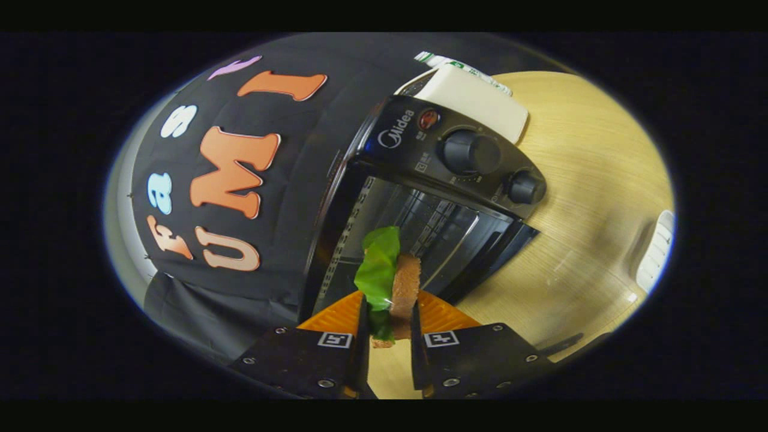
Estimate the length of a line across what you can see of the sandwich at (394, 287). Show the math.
True size ≈ 4.0 cm
Edge pixels: (355, 284), (418, 289)
Apparent size = √((418 - 355)² + (289 - 284)²) = 63 px
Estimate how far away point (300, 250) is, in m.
0.72
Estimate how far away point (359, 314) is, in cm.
10.2
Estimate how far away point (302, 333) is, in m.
0.07
